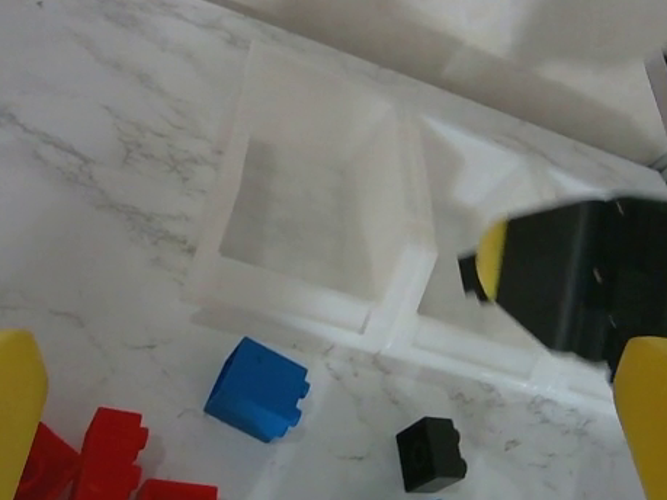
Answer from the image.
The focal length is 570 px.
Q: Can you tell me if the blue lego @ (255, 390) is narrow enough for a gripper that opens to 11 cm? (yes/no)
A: yes
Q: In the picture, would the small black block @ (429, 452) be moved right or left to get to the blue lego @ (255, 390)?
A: left
